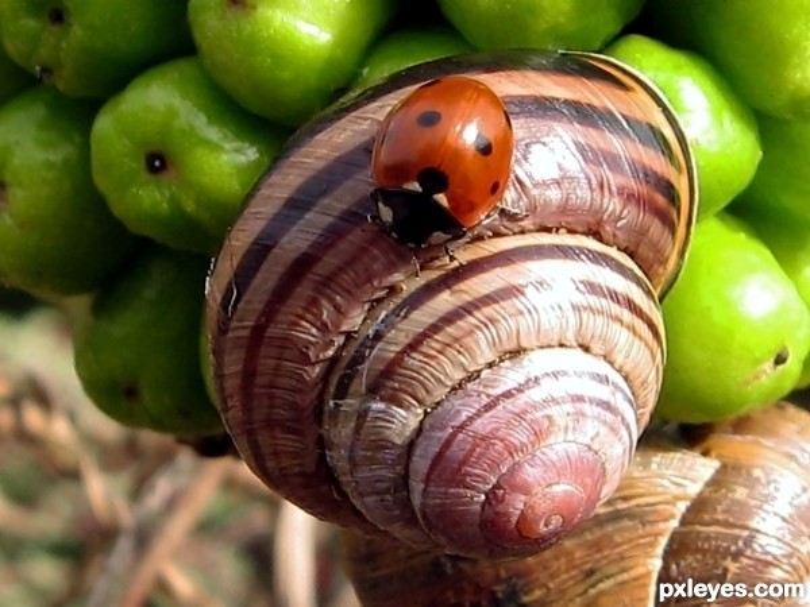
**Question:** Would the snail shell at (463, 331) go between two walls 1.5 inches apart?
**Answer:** yes

